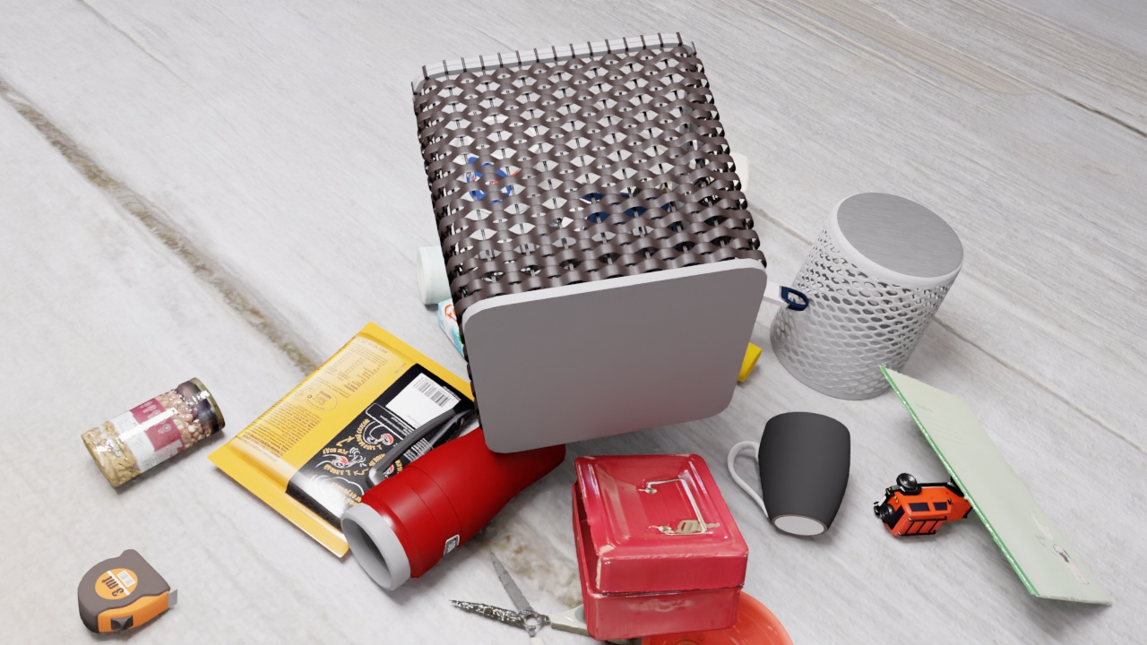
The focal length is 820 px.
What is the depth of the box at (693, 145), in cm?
101.1
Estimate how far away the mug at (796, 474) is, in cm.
80.3
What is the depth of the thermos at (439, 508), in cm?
73.7
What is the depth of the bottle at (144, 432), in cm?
74.7
